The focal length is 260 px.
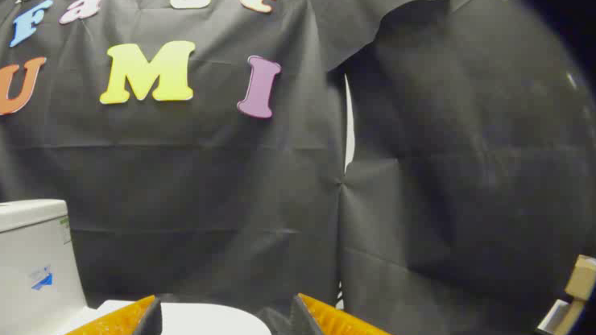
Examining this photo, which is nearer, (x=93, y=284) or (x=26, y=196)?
(x=26, y=196)

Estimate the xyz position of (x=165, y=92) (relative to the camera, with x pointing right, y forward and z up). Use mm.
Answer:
(-515, 925, 375)

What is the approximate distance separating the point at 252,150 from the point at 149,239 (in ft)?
2.092

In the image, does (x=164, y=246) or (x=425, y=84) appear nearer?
(x=425, y=84)

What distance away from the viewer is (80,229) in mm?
792

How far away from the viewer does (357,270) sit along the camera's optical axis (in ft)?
3.094

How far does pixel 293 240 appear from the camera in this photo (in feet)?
3.830

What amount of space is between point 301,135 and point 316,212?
1.274 feet

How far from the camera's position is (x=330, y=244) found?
1.098 m

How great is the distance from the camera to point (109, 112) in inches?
32.87

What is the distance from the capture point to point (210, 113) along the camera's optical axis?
1017 mm

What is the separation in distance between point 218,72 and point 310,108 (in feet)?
1.426

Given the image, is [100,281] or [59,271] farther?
[100,281]

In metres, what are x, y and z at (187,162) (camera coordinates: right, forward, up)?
(-0.451, 1.002, 0.032)

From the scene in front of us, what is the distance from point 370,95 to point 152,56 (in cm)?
90.1

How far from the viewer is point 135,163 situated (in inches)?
35.65

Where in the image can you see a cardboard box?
(583, 276)

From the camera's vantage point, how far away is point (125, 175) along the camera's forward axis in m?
0.887
